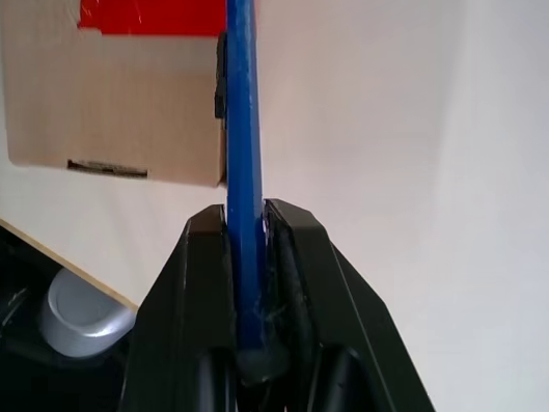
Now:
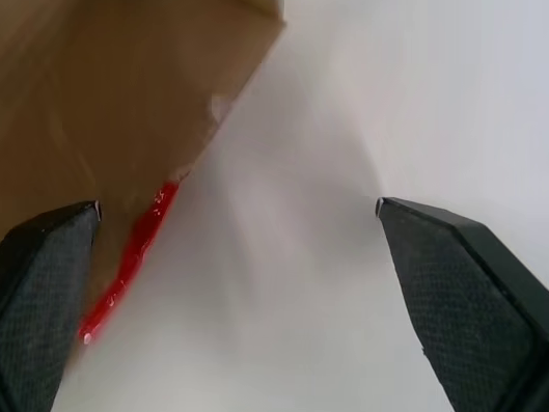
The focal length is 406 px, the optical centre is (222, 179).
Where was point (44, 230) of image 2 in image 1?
on the gripper
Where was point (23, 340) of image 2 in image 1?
on the gripper
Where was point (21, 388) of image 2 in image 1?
on the gripper
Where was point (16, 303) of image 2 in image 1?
on the gripper
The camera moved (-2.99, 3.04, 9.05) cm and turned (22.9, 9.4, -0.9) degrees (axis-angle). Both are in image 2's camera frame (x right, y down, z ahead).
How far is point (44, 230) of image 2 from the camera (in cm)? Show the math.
In image 1: it moves with the camera, so can't triangulate
Depth ≈ 7.4 cm
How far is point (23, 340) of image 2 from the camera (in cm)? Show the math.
In image 1: it moves with the camera, so can't triangulate
Depth ≈ 6.3 cm
